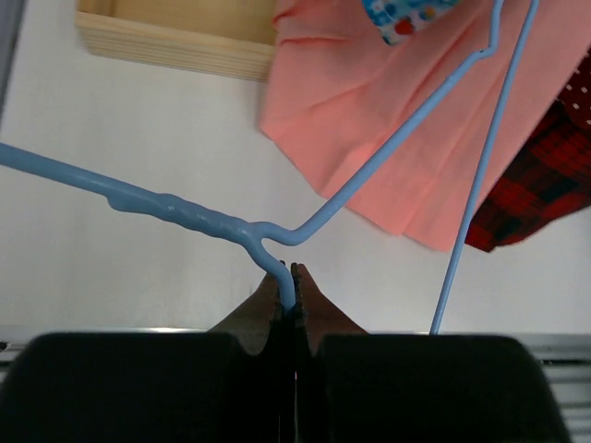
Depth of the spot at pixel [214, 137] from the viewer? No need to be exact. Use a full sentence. Along the camera's viewing axis, the spot at pixel [214, 137] is 0.43 metres out.
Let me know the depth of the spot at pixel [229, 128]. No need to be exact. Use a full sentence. The spot at pixel [229, 128] is at a depth of 0.44 metres.
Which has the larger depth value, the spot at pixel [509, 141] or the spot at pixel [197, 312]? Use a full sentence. Of the two, the spot at pixel [509, 141] and the spot at pixel [197, 312], the farther is the spot at pixel [197, 312].
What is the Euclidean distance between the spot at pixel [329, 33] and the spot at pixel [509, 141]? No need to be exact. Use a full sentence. The real-world distance between the spot at pixel [329, 33] and the spot at pixel [509, 141] is approximately 0.23 metres.
